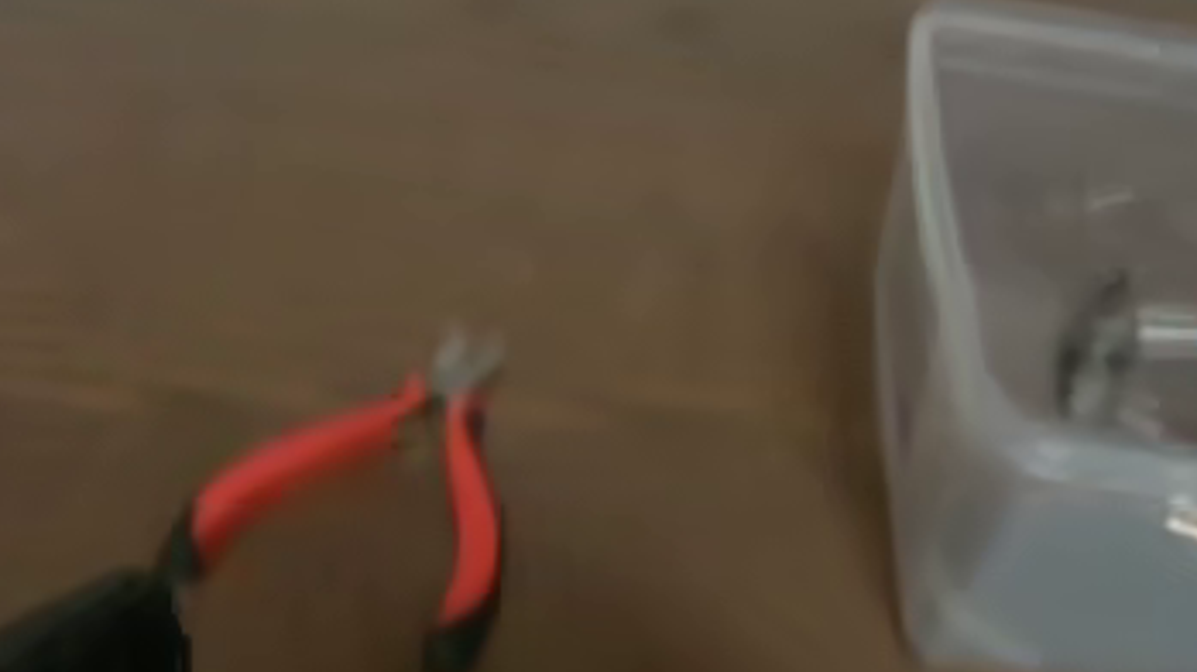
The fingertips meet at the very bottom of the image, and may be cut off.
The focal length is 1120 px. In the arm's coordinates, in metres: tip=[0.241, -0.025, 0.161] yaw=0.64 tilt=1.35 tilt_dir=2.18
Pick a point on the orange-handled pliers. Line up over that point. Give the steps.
Orange-handled pliers: pixel (475, 526)
Spot straight below the gripper: below the picture
Offset right in the picture ≈ -0.043 m
Offset up in the picture ≈ 0.129 m
Picture right, in the arm's axes = (cos(yaw), sin(yaw)) = (cos(0.64), sin(0.64)) = (0.802, 0.597)
Picture up, in the arm's axes = (-sin(yaw), cos(yaw)) = (-0.597, 0.802)
Move = offset right × picture right + offset up × picture up = -0.043 × (0.802, 0.597) + 0.129 × (-0.597, 0.802) = (-0.111, 0.078) m
Target = tip + move = (0.241, -0.025) + (-0.111, 0.078) = (0.130, 0.053) m
Length of the move = √((-0.111)² + 0.078²) = 0.136 m
Lined up before the move (within 0.02 m)? 0.136 ≥ 0.02, so no
